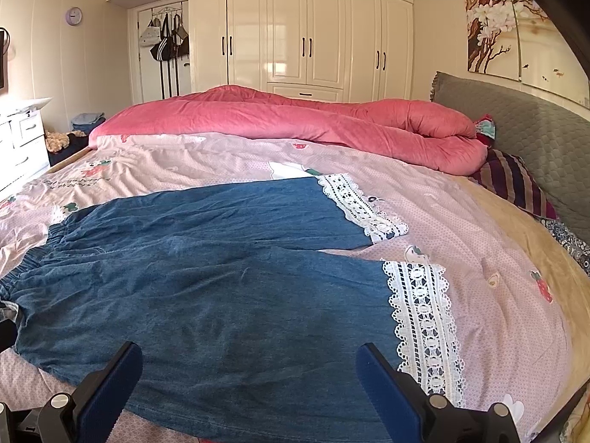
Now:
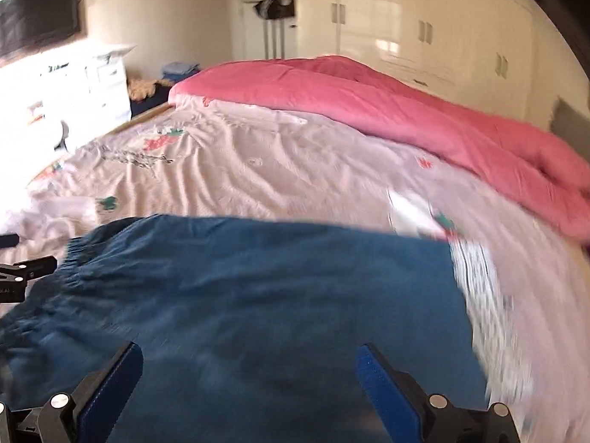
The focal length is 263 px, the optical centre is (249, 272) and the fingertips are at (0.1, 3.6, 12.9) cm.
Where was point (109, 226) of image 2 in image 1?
[80, 212]
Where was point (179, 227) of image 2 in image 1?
[132, 201]
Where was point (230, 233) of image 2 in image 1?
[167, 199]
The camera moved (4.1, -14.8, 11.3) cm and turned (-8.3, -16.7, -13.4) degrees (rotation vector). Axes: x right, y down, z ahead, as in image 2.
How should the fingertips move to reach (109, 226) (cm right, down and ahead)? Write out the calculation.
Match in image 1: (80, 212)
Lens distortion: too large to triangulate
Depth by eye ≈ 28.7 cm
Right of the camera ≈ -17.3 cm
Down from the camera ≈ -5.6 cm
Offset = (right, down, depth) - fingertips = (-17.3, -5.6, 28.7) - (0.1, 3.6, 12.9) = (-17.4, -9.2, 15.8) cm
Is that point where the fingertips would close? no
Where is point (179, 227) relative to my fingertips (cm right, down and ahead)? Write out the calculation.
Match in image 1: (132, 201)
Lens distortion: too large to triangulate
Depth by eye ≈ 28.2 cm
Right of the camera ≈ -7.8 cm
Down from the camera ≈ -5.0 cm
Offset = (right, down, depth) - fingertips = (-7.8, -5.0, 28.2) - (0.1, 3.6, 12.9) = (-7.9, -8.6, 15.3) cm
Is that point where the fingertips would close? no
